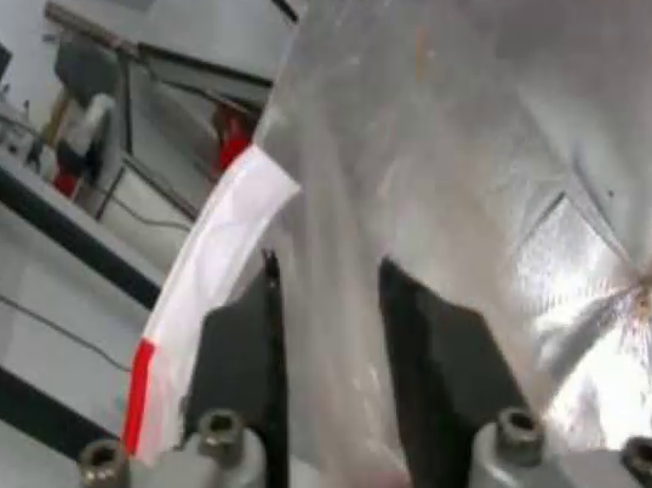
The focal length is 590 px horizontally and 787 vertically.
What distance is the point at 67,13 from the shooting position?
256.5 centimetres

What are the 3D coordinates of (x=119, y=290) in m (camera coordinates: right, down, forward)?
(-0.508, 0.083, 1.408)

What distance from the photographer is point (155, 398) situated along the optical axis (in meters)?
0.267

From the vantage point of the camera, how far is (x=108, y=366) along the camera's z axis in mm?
1211

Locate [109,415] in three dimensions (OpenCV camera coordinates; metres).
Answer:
(-0.429, 0.254, 1.122)

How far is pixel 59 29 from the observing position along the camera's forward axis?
2.511 m

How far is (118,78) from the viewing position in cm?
236.7

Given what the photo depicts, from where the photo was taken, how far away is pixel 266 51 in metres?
3.065

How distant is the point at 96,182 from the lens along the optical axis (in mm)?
1822

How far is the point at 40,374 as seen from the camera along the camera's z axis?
104.7 cm

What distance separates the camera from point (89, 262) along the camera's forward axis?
53.18 inches

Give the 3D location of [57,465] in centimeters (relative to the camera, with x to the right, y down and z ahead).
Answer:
(-46.2, 28.5, 96.2)
